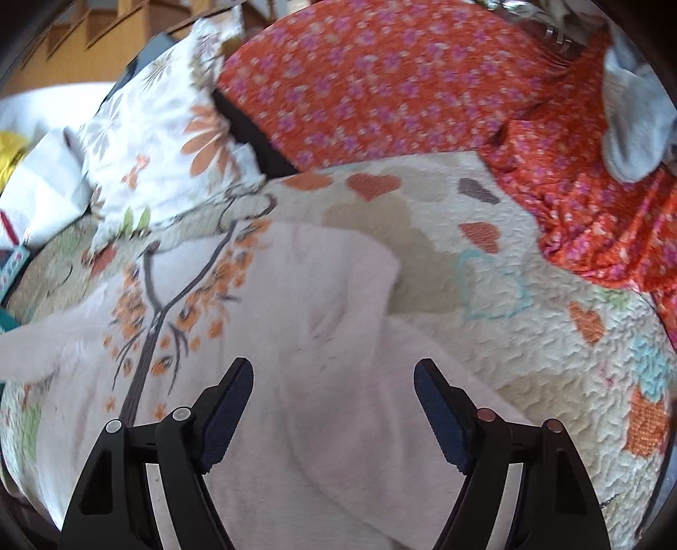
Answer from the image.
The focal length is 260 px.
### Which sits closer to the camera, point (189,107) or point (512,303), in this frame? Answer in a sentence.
Of point (512,303) and point (189,107), the one nearer the lens is point (512,303).

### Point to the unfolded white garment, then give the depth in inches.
(338,423), 6.4 inches

